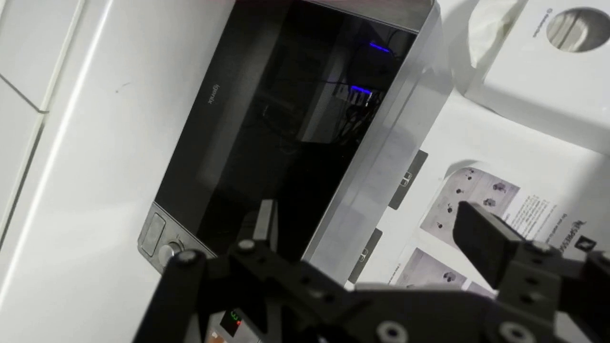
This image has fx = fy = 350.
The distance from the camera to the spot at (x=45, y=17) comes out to 40cm.
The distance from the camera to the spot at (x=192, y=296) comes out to 9cm.
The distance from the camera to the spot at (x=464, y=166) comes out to 70cm.
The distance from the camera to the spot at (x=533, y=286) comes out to 9cm.
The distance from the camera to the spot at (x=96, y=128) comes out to 40cm.
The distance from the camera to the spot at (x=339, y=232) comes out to 42cm.
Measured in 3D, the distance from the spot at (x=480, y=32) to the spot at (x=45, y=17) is 64cm.
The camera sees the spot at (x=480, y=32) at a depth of 61cm.
